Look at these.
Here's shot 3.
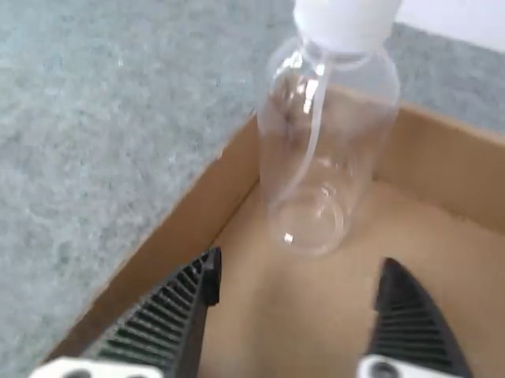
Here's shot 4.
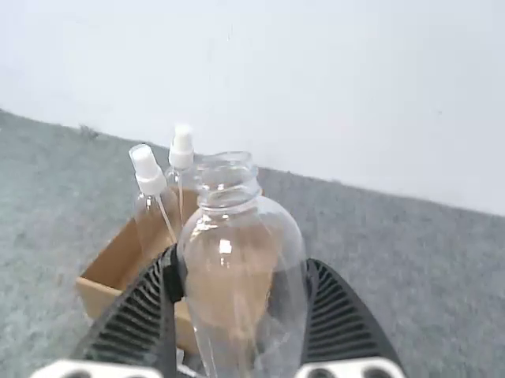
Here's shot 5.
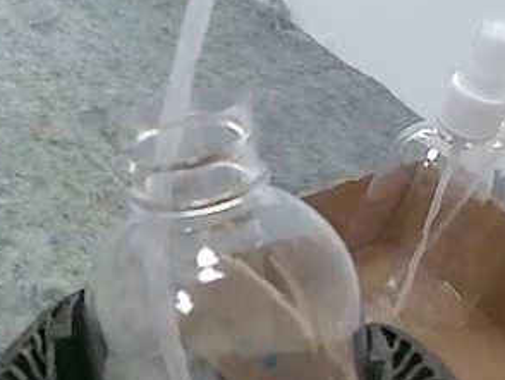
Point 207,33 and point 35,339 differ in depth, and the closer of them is point 35,339.
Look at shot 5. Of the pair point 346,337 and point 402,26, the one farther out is point 402,26.
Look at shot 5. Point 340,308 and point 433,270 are 222 millimeters apart.
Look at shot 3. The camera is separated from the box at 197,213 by 158 millimeters.
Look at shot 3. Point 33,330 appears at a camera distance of 158 millimeters.
